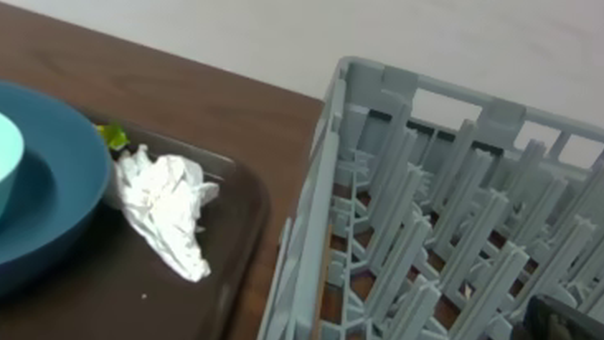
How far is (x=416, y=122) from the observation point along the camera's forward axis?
48.2cm

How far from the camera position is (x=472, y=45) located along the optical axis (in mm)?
574

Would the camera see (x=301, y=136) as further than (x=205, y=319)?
Yes

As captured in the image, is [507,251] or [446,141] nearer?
[507,251]

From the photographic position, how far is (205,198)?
1.162 feet

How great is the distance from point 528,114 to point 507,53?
0.132m

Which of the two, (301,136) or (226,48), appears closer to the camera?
(301,136)

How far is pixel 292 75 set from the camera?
0.617 m

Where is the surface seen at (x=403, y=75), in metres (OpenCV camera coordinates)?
(0.085, -0.081, 0.465)

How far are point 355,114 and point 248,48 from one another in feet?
0.622

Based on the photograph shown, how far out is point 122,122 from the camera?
451 mm

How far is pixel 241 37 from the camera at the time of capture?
0.603 meters

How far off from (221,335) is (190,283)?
4.1 centimetres

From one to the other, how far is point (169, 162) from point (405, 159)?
0.225 m

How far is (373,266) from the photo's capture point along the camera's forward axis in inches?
14.48

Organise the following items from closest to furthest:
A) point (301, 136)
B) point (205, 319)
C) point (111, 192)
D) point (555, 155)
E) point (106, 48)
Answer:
point (205, 319)
point (111, 192)
point (555, 155)
point (301, 136)
point (106, 48)

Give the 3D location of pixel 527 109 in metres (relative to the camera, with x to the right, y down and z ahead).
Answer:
(0.186, -0.051, 0.466)

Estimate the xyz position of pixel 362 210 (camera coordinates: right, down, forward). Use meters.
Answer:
(0.045, 0.031, 0.425)

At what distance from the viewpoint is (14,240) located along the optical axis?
0.305 metres

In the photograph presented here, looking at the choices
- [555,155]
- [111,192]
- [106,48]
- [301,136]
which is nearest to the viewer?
[111,192]

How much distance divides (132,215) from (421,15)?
376mm

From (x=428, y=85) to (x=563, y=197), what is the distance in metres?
0.155

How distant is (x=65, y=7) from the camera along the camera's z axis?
2.008 feet
